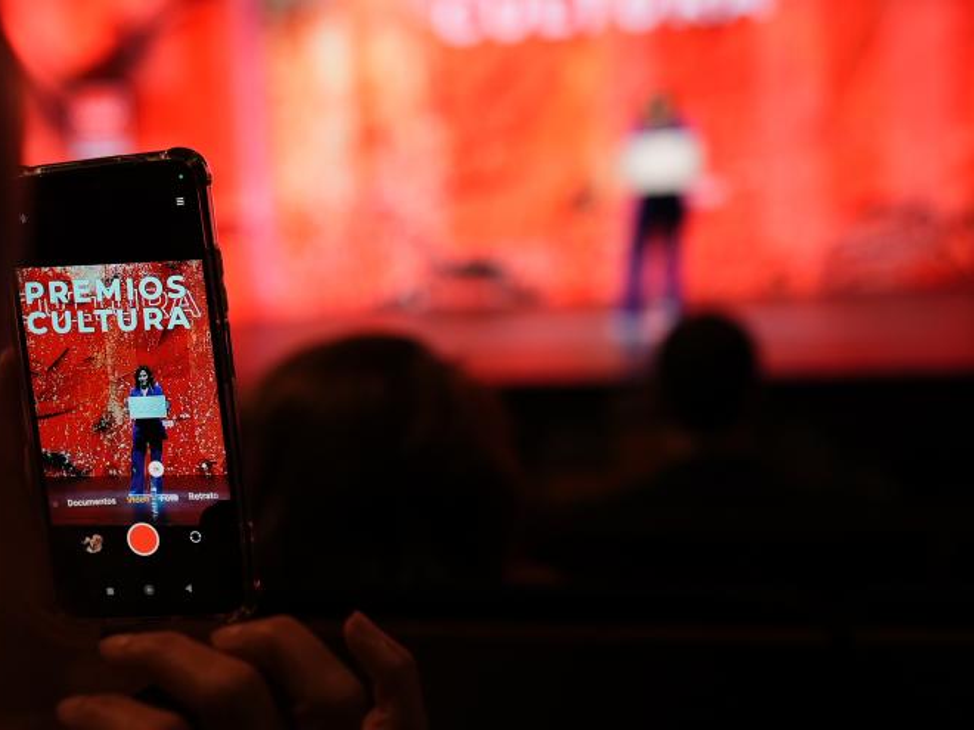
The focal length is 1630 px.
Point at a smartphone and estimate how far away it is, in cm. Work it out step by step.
Location: (133, 388)
Endpoints: (106, 158), (155, 614)
Size in pixels = √((155 − 106)² + (614 − 158)²) = 459 px
Physical size ≈ 16.0 cm
Depth = focal length × physical size ÷ size in pixels = 1630 × 16.0 ÷ 459 = 56.8 cm
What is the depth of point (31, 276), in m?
0.56
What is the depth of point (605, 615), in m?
0.65
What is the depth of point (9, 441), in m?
0.56
